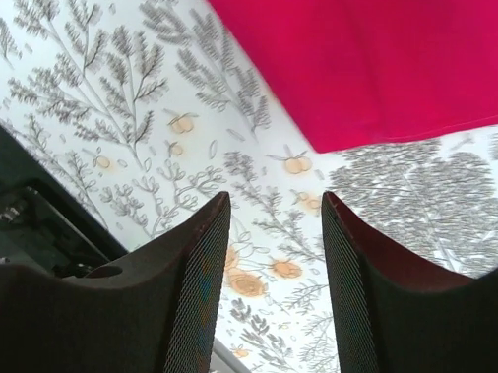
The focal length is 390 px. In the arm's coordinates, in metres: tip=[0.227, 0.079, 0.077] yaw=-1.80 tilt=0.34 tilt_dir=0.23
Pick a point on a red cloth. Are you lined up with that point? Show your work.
Red cloth: at (394, 25)
Spot straight below the gripper: (295, 118)
Gap right in the picture ≈ 0.041 m
Gap up in the picture ≈ 0.052 m
Picture right, in the arm's axes = (cos(yaw), sin(yaw)) = (cos(-1.80), sin(-1.80)) = (-0.227, -0.974)
Picture up, in the arm's axes = (-sin(yaw), cos(yaw)) = (0.974, -0.227)
Move = gap right * picture right + gap up * picture up = 0.041 * (-0.227, -0.974) + 0.052 * (0.974, -0.227) = (0.041, -0.052) m
Target = tip + move = (0.227, 0.079) + (0.041, -0.052) = (0.268, 0.027) m
Distance to move = sqrt(0.041^2 + (-0.052)^2) = 0.066 m
Lined up (within 0.02 m)? 0.066 >= 0.02, so no
